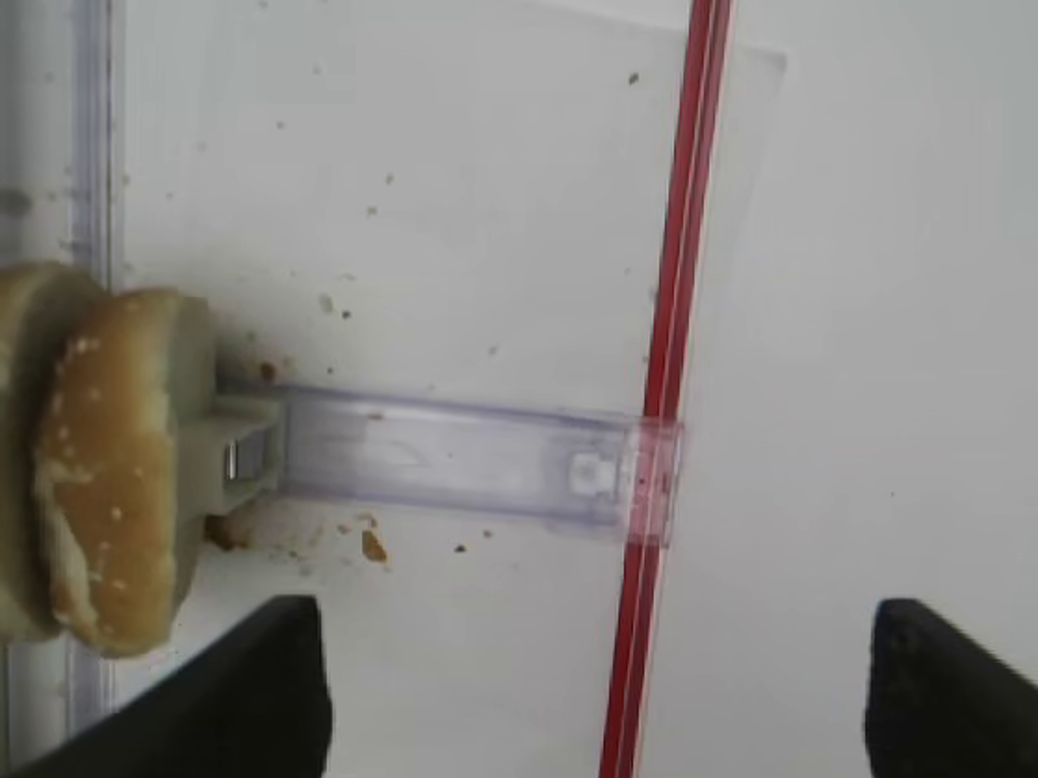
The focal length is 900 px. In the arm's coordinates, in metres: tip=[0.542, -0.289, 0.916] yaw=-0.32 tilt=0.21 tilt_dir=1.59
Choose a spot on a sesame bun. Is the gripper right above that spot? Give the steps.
Sesame bun: pixel (134, 379)
Where the gripper would land: (630, 439)
Error right in the picture ≈ -0.099 m
Error up in the picture ≈ 0.027 m
Picture right, in the arm's axes = (cos(yaw), sin(yaw)) = (cos(-0.32), sin(-0.32)) = (0.949, -0.315)
Picture up, in the arm's axes = (-sin(yaw), cos(yaw)) = (0.315, 0.949)
Move = error right × picture right + error up × picture up = -0.099 × (0.949, -0.315) + 0.027 × (0.315, 0.949) = (-0.085, 0.057) m
Target = tip + move = (0.542, -0.289) + (-0.085, 0.057) = (0.457, -0.232) m
Length of the move = √((-0.085)² + 0.057²) = 0.102 m
Lined up (within 0.02 m)? 0.102 ≥ 0.02, so no
